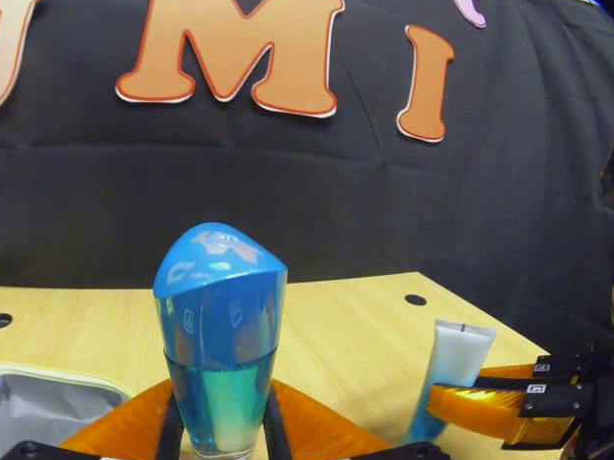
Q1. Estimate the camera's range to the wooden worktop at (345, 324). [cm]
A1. The camera is 54.3 centimetres from the wooden worktop at (345, 324).

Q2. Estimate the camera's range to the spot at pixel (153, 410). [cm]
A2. The camera is 9.3 centimetres from the spot at pixel (153, 410).

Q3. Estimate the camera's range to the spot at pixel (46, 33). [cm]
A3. The camera is 28.0 centimetres from the spot at pixel (46, 33).

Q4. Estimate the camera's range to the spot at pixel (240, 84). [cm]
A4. The camera is 46.4 centimetres from the spot at pixel (240, 84).

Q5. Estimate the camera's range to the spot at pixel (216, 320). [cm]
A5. The camera is 8.0 centimetres from the spot at pixel (216, 320).

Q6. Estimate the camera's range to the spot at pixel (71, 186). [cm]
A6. The camera is 41.5 centimetres from the spot at pixel (71, 186).

